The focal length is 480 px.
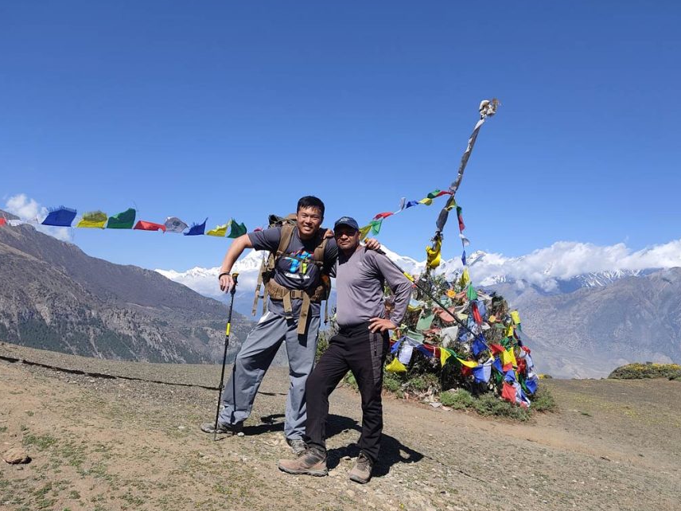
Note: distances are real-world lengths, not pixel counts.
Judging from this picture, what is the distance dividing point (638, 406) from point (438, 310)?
7259 mm

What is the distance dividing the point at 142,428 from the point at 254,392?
4.14 feet

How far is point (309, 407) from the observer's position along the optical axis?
496 cm

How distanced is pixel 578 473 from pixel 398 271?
175 inches

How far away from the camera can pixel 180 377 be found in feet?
34.8

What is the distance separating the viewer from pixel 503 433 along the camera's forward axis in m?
9.29

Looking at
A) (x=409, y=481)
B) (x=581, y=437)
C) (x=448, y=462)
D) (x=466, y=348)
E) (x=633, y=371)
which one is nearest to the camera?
(x=409, y=481)

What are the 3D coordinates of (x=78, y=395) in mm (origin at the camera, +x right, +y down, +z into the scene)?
(-3390, 1813, 6307)

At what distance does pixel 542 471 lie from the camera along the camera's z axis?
666cm

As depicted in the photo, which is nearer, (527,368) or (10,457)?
(10,457)

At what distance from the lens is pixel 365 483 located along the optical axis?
4.81m

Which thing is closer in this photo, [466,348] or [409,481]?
[409,481]

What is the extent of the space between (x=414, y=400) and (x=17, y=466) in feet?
27.6

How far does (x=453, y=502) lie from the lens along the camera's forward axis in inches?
187

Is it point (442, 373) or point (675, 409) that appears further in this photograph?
point (675, 409)

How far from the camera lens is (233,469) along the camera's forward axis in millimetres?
4632

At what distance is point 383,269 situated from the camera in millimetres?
5059

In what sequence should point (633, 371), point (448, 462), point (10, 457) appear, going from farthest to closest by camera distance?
point (633, 371) > point (448, 462) > point (10, 457)

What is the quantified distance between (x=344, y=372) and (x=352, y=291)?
0.87 metres

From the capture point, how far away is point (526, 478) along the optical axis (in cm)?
622

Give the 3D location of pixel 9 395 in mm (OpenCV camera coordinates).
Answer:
(-3854, 1639, 5691)

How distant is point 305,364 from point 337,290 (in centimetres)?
95

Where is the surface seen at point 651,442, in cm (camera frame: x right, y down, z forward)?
(648, 390, 983)
